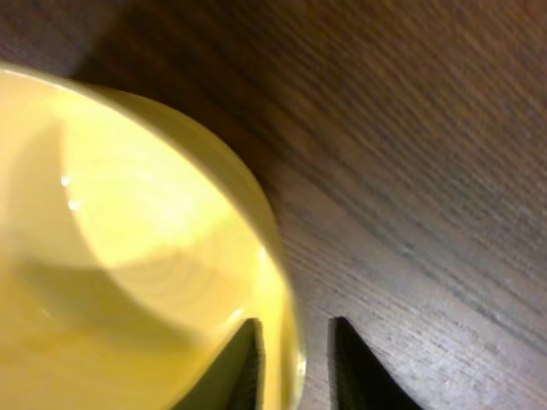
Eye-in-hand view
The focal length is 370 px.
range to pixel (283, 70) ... 10 cm
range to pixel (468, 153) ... 11 cm
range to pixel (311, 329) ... 14 cm
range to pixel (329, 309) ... 14 cm
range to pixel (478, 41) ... 9 cm
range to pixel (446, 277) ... 12 cm
